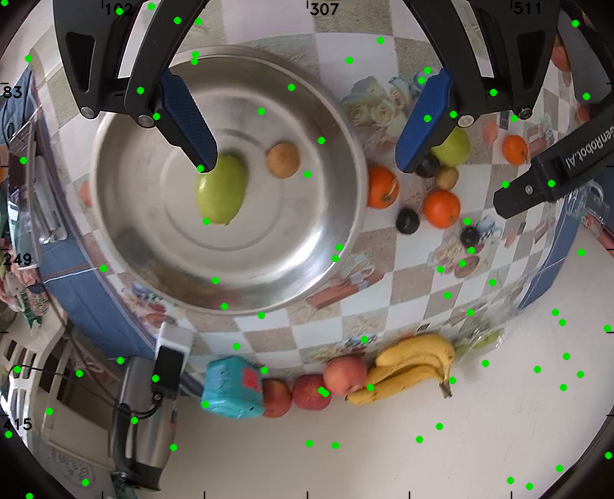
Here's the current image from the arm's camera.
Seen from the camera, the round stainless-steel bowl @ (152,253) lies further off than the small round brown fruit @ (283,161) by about 3.4 cm.
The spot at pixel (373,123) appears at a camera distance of 17.3 cm.
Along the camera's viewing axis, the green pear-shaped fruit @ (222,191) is 15.2 cm out.
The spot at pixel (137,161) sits 15.6 cm from the camera.
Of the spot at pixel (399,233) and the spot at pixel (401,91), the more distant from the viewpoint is the spot at pixel (399,233).
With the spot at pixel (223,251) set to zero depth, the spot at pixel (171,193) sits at -3.8 cm.
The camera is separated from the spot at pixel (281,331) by 29.0 cm.
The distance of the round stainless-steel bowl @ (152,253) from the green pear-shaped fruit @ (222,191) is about 11.5 cm.
